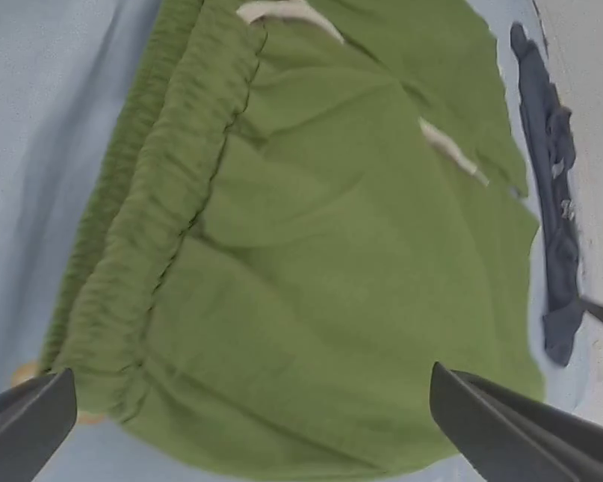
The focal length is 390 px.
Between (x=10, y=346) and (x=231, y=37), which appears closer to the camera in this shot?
(x=10, y=346)

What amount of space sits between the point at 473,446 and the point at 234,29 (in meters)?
0.159

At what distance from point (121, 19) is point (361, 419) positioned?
0.220 m

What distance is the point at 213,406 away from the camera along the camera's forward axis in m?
0.131

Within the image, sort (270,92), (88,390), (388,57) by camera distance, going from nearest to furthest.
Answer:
(88,390) → (270,92) → (388,57)

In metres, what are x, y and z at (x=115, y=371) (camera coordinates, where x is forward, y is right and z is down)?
(0.106, -0.054, 0.040)

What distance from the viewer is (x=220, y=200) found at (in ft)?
0.444

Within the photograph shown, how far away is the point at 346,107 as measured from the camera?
182 mm

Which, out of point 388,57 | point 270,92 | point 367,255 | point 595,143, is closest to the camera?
point 270,92

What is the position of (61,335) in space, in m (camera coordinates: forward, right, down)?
(0.101, -0.070, 0.030)

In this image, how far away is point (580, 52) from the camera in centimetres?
91.7

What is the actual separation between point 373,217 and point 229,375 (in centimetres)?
10.4

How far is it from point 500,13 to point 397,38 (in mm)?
575

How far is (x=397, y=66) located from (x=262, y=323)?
0.193 meters

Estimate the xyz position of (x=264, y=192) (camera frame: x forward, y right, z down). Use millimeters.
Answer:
(149, -14, -19)

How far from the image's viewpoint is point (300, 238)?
160mm

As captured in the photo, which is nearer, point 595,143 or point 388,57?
point 388,57

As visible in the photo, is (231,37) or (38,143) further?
(231,37)

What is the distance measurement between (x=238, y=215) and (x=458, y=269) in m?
0.176

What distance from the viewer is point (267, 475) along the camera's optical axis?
14.6cm

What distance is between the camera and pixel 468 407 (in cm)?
8.4

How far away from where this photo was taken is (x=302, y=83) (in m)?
0.163

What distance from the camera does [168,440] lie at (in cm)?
11.6
